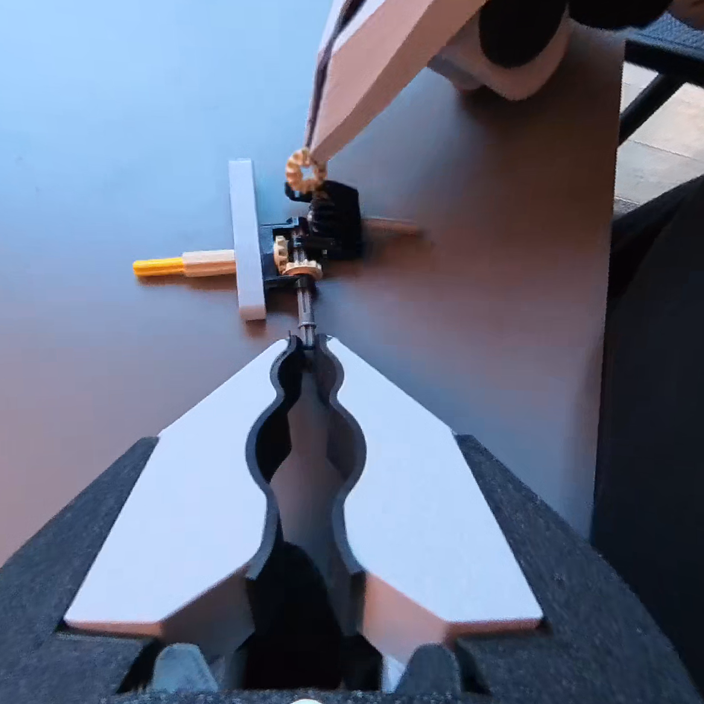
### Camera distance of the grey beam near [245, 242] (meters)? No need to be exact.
0.15 m

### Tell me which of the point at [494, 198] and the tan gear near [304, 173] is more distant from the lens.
the point at [494, 198]

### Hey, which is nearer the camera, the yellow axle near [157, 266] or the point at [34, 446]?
the point at [34, 446]

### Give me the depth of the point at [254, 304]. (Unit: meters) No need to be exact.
0.15 m

